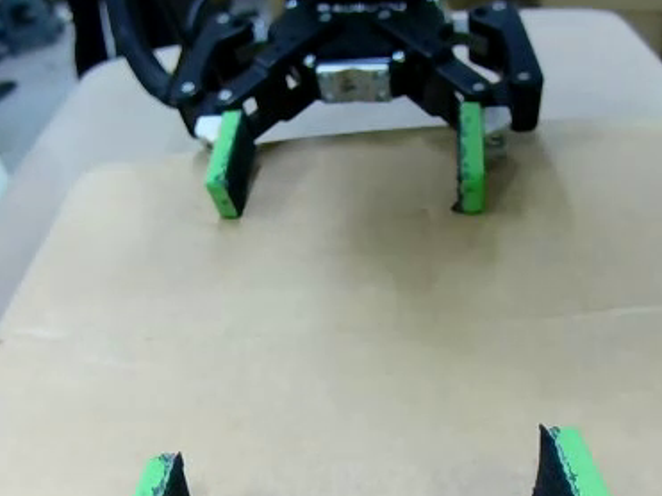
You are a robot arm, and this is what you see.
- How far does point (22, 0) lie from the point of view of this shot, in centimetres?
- around 339.3cm
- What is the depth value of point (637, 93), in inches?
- around 20.0in
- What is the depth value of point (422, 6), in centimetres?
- around 29.8cm
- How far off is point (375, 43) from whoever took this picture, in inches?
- around 11.5in
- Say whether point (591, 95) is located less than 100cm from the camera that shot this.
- yes
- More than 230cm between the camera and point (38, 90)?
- yes
